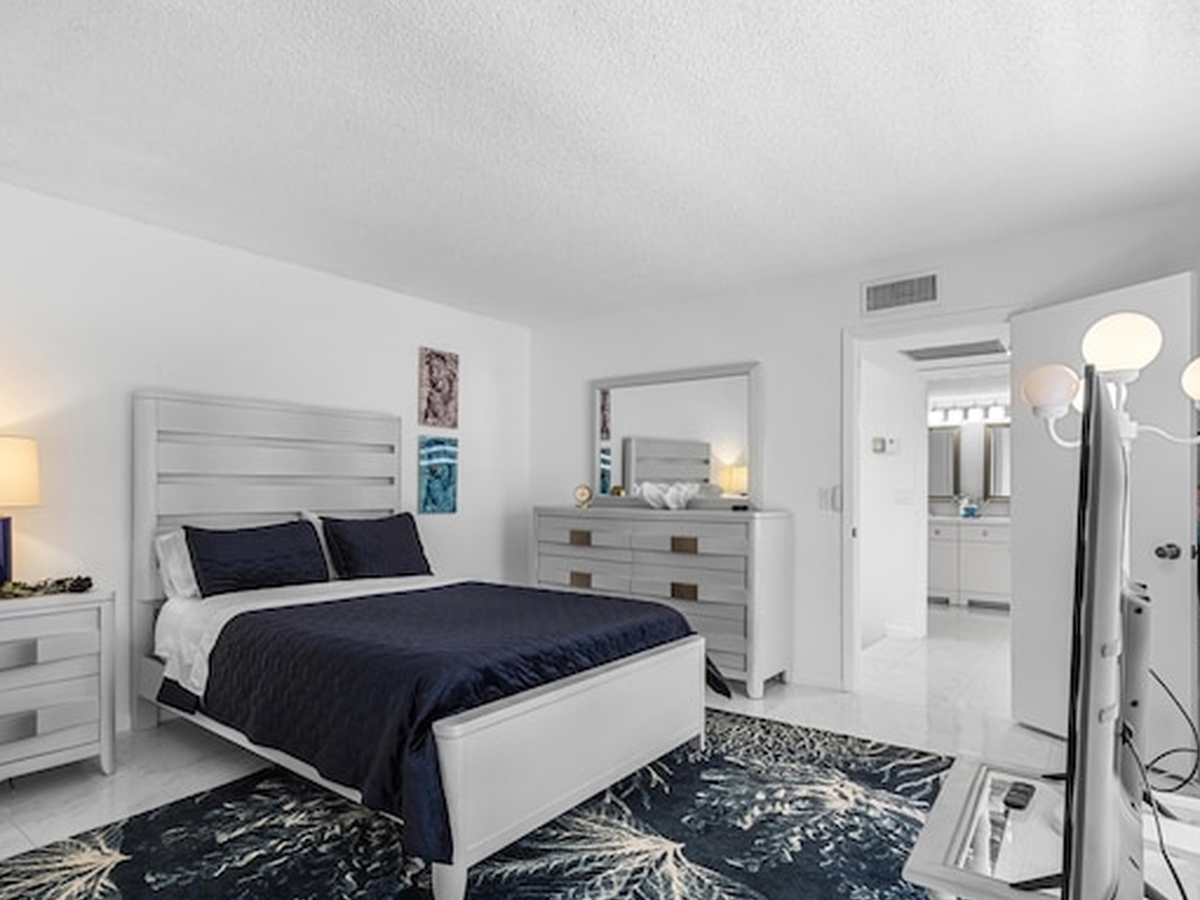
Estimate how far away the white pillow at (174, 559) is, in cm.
348.4
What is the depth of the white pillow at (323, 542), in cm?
413.3
